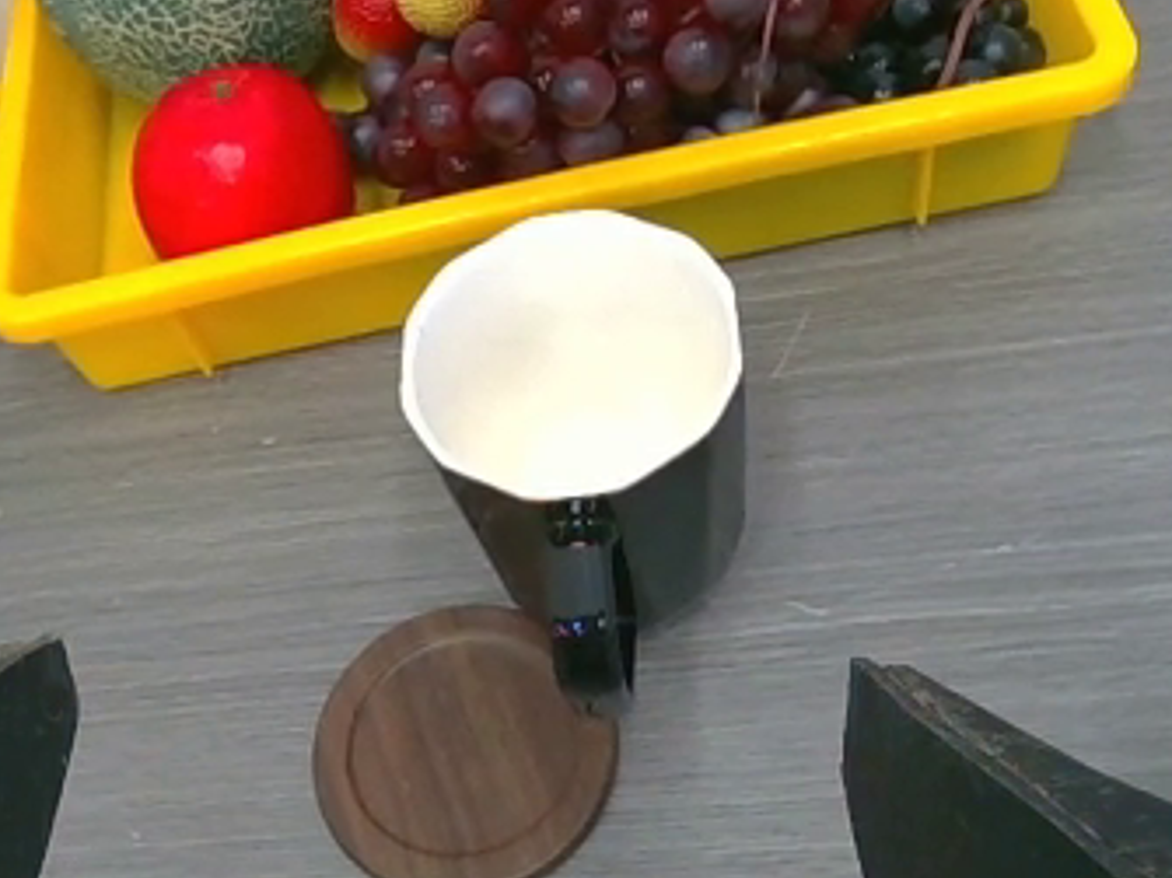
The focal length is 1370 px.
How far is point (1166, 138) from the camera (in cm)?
46.1
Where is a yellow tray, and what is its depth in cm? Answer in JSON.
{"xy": [201, 299], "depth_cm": 44.0}
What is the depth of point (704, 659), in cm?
40.1
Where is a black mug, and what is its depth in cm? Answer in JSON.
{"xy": [575, 404], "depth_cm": 34.1}
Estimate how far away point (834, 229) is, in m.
0.46
